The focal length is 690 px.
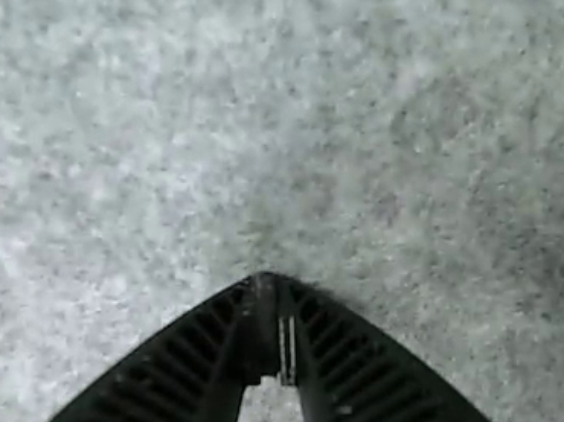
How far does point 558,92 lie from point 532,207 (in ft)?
0.064

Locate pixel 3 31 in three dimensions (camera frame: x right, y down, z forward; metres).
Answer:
(-0.043, -0.028, 0.107)

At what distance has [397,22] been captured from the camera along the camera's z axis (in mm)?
105

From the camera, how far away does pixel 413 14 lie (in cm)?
10.5

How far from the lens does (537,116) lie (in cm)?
10.9

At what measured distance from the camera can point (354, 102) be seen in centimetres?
10.9

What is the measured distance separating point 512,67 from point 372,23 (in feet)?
0.076

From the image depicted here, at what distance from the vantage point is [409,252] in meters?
0.117

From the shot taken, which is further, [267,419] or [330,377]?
[267,419]

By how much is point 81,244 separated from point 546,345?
82 millimetres

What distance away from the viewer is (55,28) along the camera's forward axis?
107 mm

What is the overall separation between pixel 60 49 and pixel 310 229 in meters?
0.049

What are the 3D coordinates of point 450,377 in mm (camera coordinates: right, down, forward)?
(30, 30, 125)

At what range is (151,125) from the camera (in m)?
0.111

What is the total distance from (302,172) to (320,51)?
0.065 feet

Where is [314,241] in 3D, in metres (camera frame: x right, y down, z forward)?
(0.006, 0.005, 0.117)

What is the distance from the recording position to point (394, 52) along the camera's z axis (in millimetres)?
107

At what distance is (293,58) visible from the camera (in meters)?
0.108

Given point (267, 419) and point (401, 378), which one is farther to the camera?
point (267, 419)
